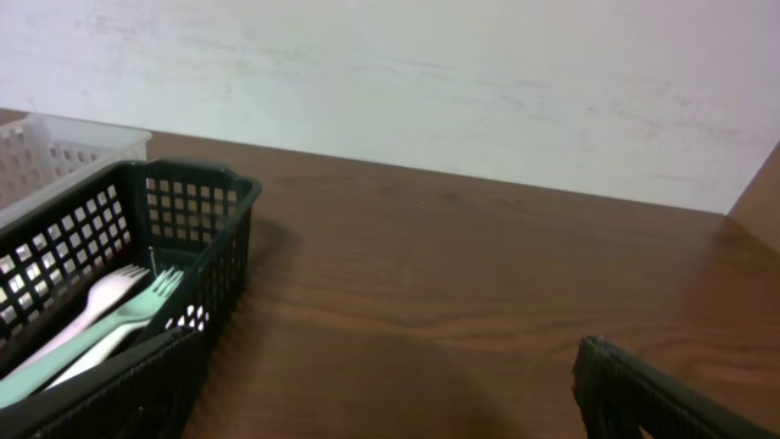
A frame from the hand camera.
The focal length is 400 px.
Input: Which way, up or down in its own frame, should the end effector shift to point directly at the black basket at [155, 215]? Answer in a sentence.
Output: In the gripper's own frame, pointing straight at the black basket at [155, 215] requires the gripper to move down.
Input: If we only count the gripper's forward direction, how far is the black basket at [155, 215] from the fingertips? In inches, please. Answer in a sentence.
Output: Measured along the approach axis, the fingertips are short of the black basket at [155, 215] by 10 in.
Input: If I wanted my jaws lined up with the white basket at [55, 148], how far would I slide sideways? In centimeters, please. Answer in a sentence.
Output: The off-center distance of the white basket at [55, 148] from the gripper centerline is 32 cm to the left.
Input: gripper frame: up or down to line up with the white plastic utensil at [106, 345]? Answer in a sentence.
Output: In the tool frame, the vertical direction toward the white plastic utensil at [106, 345] is down.
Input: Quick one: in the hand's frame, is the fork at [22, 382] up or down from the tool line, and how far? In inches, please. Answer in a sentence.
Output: The gripper's vertical error to the fork at [22, 382], expressed in its own frame, is 5 in down.
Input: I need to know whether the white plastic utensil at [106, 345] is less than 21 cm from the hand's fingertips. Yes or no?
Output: No.
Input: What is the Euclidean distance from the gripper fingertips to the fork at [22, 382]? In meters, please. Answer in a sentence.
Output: Measured at the fingertips, my distance to the fork at [22, 382] is 0.27 m.
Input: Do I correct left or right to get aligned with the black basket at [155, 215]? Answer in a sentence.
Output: With the gripper as reference, the black basket at [155, 215] sits to the left.
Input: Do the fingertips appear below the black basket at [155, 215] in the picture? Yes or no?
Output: Yes.
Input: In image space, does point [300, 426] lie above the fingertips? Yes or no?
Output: No.
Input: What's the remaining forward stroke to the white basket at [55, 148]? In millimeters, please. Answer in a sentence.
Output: The axial distance from the jaws to the white basket at [55, 148] is 300 mm.
